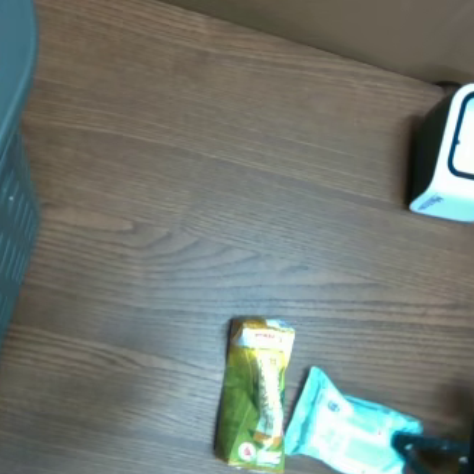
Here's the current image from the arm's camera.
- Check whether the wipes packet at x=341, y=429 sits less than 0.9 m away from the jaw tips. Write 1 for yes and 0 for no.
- 1
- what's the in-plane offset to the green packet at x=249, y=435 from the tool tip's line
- Correction is 0.028 m right and 0.252 m down.
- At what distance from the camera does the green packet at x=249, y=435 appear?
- That's 0.415 m.
